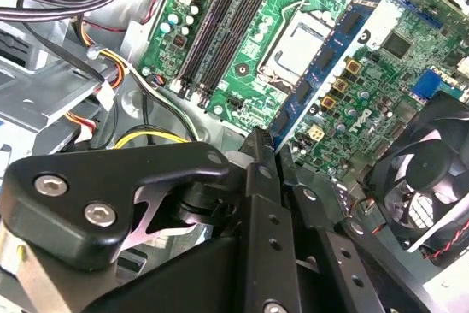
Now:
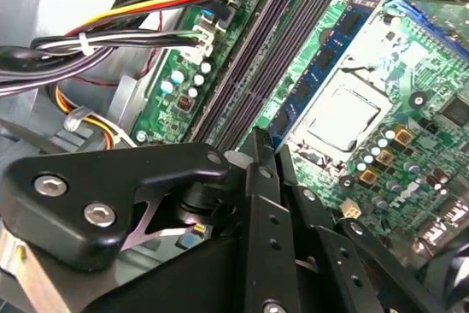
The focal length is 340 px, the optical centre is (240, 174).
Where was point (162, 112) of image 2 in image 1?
[162, 50]
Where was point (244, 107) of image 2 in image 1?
[225, 44]
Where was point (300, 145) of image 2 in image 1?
[271, 77]
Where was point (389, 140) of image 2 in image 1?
[342, 70]
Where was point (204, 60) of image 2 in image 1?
[192, 2]
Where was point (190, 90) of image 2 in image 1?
[183, 28]
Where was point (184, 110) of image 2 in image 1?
[179, 47]
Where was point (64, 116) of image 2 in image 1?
[86, 48]
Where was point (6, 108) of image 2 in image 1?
[46, 34]
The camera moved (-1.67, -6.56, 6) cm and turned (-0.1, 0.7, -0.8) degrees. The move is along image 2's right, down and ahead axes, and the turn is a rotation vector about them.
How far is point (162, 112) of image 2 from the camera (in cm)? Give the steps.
Match in image 1: (162, 50)
Lens distortion: small
With the camera's turn undone = (162, 50) rotated by (0.1, -0.7, 0.8) degrees = (159, 48)
Shift in y = 48 − 112 = -64 px
Pixels from centre = 48 − 174 = -126 px
Depth = (focal length × move down − pixels from centre × move ahead) / shift = (340 × (-6.56) − (-126) × 6) / (-64) = (-2230.4 − (-756)) / (-64) = -1474.4 / (-64) = 23.0 cm
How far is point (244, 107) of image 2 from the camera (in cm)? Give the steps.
Match in image 1: (225, 44)
Lens distortion: small
With the camera's turn undone = (225, 44) rotated by (0.1, -0.7, 0.8) degrees = (223, 43)
Shift in y = 43 − 107 = -64 px
Pixels from centre = 43 − 174 = -131 px
Depth = (focal length × move down − pixels from centre × move ahead) / shift = (340 × (-6.56) − (-131) × 6) / (-64) = (-2230.4 − (-786)) / (-64) = -1444.4 / (-64) = 22.6 cm
